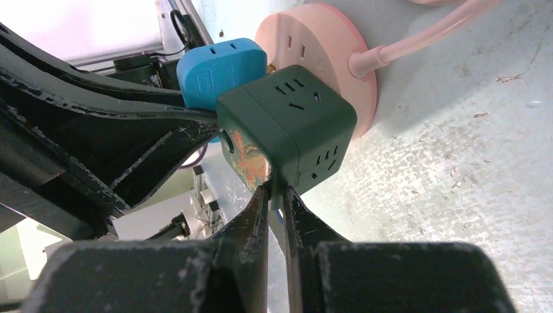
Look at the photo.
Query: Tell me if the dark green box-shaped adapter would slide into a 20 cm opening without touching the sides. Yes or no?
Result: yes
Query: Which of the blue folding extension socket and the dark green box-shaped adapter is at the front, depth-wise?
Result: From the camera's viewpoint, the closer of the blue folding extension socket and the dark green box-shaped adapter is the dark green box-shaped adapter.
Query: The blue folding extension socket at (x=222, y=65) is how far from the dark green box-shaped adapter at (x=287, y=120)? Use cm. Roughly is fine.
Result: The straight-line distance between the dark green box-shaped adapter at (x=287, y=120) and the blue folding extension socket at (x=222, y=65) is 5 cm.
